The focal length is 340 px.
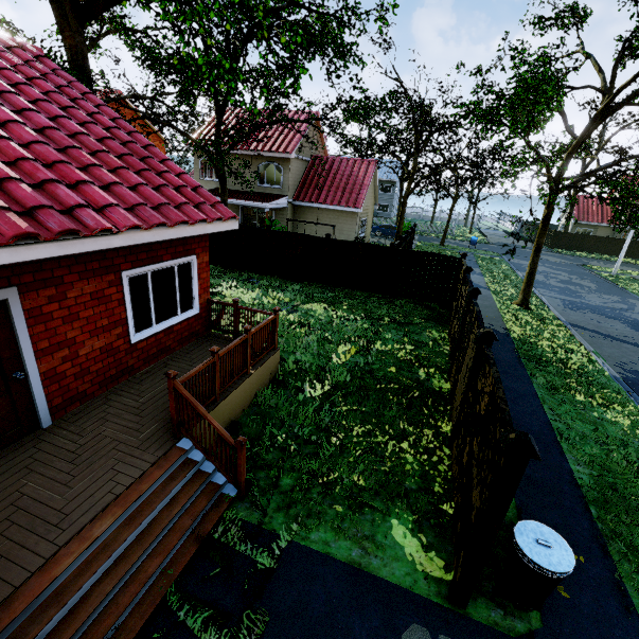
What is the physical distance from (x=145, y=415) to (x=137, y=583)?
8.14ft

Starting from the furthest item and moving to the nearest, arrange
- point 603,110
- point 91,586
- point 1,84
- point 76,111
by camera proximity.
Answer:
point 603,110, point 76,111, point 1,84, point 91,586

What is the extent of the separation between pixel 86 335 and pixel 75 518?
285 centimetres

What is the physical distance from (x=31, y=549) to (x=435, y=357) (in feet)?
32.1

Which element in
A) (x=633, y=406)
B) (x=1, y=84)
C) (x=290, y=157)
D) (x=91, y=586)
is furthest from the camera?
(x=290, y=157)

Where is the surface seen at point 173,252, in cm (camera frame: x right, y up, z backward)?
(-305, 139, -713)

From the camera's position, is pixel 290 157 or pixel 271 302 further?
pixel 290 157

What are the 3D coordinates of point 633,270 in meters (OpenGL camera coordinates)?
(30.31, 4.68, -32.59)

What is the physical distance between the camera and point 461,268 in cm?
1353

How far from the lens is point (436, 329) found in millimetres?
12888

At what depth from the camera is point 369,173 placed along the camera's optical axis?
82.4 ft

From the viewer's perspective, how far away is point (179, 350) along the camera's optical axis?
25.9 ft

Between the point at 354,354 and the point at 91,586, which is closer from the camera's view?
the point at 91,586

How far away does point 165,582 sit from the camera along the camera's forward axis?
397cm

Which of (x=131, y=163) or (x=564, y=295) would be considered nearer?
(x=131, y=163)

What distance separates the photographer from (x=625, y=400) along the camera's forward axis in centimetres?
950

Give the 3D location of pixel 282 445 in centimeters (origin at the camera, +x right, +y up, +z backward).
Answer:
(-70, -239, -638)

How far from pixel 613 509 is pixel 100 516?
7.99 meters

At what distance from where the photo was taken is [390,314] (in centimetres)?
1355

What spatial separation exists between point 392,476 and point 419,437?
4.32ft

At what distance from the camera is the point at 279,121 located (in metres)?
17.0

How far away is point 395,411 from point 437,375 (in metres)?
2.49

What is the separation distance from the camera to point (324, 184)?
83.6ft
